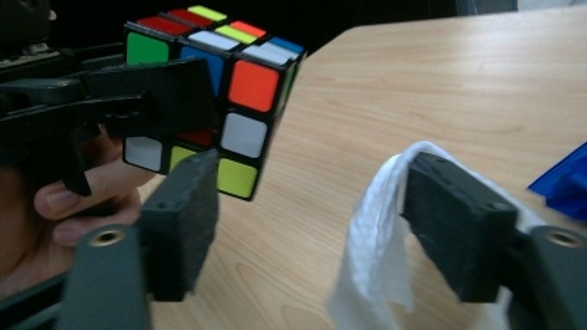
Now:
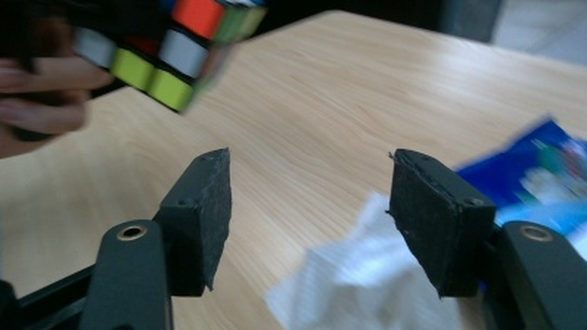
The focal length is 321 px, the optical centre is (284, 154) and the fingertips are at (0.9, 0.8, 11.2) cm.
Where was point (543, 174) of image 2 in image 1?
out of view
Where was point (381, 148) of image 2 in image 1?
[455, 150]
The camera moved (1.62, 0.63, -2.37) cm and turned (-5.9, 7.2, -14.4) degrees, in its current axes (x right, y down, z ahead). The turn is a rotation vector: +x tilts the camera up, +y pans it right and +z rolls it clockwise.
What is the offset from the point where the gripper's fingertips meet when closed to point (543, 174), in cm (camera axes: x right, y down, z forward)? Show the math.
In image 1: out of view, so can't triangulate
Estimated depth ≈ 20.6 cm
Right of the camera ≈ 16.8 cm
Down from the camera ≈ 1.3 cm
Offset = (right, down, depth) − fingertips = (16.8, 1.3, 20.6) − (0.9, 0.8, 11.2) = (15.9, 0.5, 9.4) cm
Between the fingers? no
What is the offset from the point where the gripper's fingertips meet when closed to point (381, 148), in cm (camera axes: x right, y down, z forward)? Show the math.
In image 1: (455, 150)
Lens distortion: small
Corrected for the turn = (455, 150) rotated by (5.9, -7.2, 14.4) degrees = (407, 154)
Disparity in x = 407 − 381 = 26 px
Pixels from centre = 407 − 284 = 123 px
Depth = (focal length × move right − pixels from centre × move ahead) ÷ disparity = (321 × 1.62 − 123 × (-2.37)) ÷ 26 = (520.02 − (-291.51)) ÷ 26 = 811.53 ÷ 26 = 31.2 cm
Right of the camera = (x − centre x) × depth ÷ focal length = (381 − 284) × 31.2 ÷ 321 = 9.4 cm
Down from the camera = (y − centre y) × depth ÷ focal length = (148 − 154) × 31.2 ÷ 321 = -0.6 cm
Offset = (right, down, depth) − fingertips = (9.4, -0.6, 31.2) − (0.9, 0.8, 11.2) = (8.5, -1.4, 20.0) cm
Between the fingers? no
